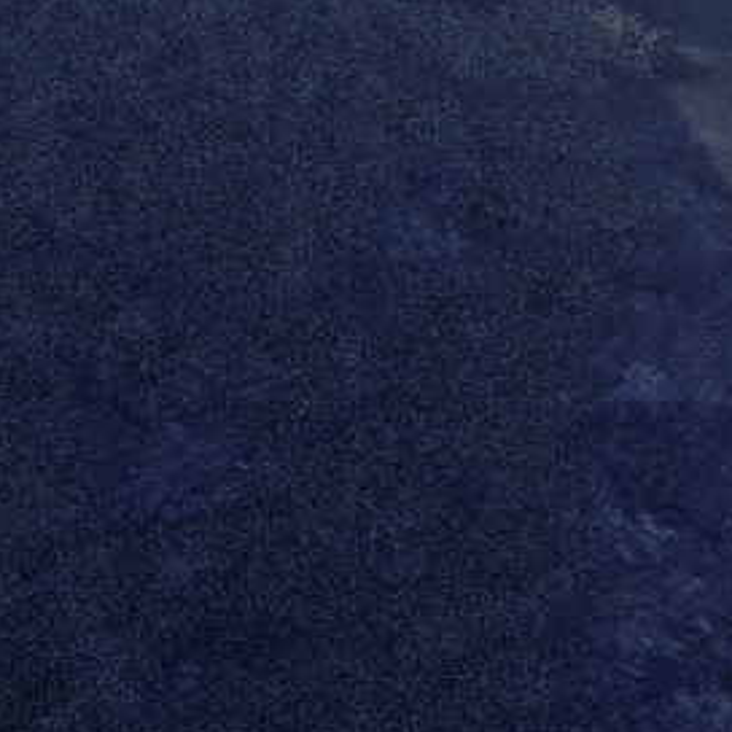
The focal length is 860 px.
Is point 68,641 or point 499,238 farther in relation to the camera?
point 499,238

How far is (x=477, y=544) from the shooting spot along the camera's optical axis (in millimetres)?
5577

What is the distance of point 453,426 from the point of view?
249 inches

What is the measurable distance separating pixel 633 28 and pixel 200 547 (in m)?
10.5

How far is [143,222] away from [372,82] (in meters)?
3.96

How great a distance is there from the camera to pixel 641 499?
254 inches

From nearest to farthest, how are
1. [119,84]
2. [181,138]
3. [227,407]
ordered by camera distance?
[227,407] → [181,138] → [119,84]

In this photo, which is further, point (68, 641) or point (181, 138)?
point (181, 138)

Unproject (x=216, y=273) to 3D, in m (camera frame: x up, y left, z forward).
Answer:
(0.79, 1.19, 7.03)

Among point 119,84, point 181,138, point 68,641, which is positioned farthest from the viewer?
point 119,84

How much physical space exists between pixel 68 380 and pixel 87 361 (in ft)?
0.62

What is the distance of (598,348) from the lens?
7.49 m

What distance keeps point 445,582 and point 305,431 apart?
1473 millimetres

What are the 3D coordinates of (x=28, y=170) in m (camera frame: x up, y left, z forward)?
(1.76, 2.96, 7.68)

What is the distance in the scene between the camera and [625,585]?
5.94 m

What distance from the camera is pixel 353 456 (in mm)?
5959

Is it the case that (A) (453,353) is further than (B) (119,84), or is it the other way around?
(B) (119,84)

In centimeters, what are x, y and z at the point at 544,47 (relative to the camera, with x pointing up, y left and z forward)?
(418, -235, 1075)

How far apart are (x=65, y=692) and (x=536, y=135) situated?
7078 mm

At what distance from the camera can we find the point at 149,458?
6.15m

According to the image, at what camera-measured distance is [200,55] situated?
9.37 meters

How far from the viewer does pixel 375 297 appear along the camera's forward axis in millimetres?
7561

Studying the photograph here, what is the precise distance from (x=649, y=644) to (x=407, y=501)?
71.8 inches
